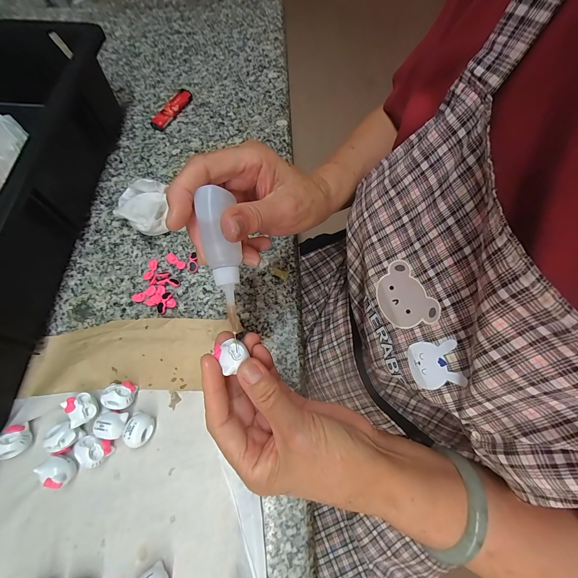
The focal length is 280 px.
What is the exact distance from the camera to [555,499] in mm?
144

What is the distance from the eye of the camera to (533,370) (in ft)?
0.454

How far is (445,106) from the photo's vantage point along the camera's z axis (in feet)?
0.610

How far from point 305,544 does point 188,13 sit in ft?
2.482

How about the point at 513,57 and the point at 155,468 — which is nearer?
the point at 513,57

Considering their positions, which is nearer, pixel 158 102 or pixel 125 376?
pixel 125 376

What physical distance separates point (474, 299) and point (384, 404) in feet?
0.685

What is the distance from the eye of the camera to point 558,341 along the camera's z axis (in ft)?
0.416

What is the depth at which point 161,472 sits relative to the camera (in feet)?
0.783

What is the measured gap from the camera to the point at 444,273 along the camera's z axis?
0.624 feet

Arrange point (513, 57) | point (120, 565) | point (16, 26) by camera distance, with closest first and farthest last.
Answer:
1. point (513, 57)
2. point (120, 565)
3. point (16, 26)

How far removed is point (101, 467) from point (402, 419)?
1.002 feet

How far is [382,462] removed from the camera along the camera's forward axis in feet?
0.566

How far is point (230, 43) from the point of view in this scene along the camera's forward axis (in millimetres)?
462

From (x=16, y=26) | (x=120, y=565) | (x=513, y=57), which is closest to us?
(x=513, y=57)

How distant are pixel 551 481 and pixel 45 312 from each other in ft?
1.360

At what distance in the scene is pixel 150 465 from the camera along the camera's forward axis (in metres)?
0.241

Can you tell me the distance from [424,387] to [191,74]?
1.709 feet

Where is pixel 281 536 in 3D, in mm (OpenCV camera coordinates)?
(-6, 197, 226)

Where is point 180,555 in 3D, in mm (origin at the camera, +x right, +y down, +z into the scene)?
(-84, 206, 220)

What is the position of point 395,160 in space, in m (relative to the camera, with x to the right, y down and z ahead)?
(0.083, -0.099, 0.220)

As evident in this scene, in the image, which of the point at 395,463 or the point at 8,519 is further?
the point at 8,519

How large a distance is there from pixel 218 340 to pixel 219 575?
0.589 ft
